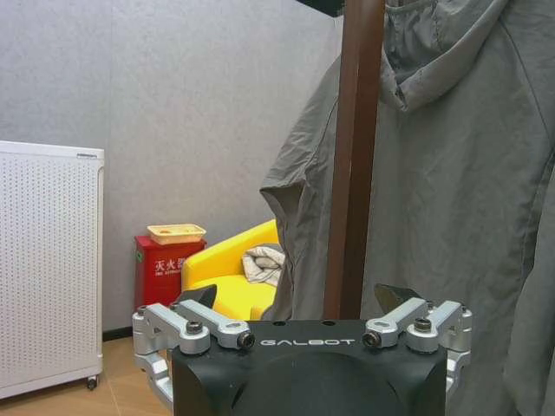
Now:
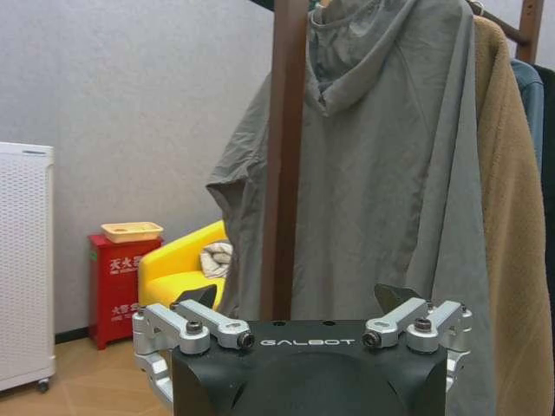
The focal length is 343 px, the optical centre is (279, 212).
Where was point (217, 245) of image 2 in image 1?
[259, 249]
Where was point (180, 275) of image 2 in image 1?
[223, 278]
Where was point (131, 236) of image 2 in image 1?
[175, 238]
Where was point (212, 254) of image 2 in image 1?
[255, 258]
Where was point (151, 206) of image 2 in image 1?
[195, 209]
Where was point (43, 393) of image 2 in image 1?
[92, 390]
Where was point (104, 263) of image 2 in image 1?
[149, 265]
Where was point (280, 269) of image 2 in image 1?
[349, 287]
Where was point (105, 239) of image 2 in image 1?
[150, 240]
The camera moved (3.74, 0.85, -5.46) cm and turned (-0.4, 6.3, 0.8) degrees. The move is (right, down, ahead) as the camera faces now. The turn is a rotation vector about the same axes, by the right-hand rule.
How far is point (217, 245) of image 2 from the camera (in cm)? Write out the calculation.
Same point in image 1: (259, 249)
Lens distortion: small
With the camera's turn undone = (259, 249) rotated by (0.4, -6.3, -0.8) degrees = (221, 248)
Shift in x = 221 − 217 = 4 px, too small to triangulate
Depth ≈ 180.7 cm
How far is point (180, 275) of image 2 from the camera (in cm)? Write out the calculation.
Same point in image 1: (223, 278)
Lens distortion: small
With the camera's turn undone = (223, 278) rotated by (0.4, -6.3, -0.8) degrees = (184, 278)
Shift in x = 184 − 180 = 4 px, too small to triangulate
Depth ≈ 175.1 cm
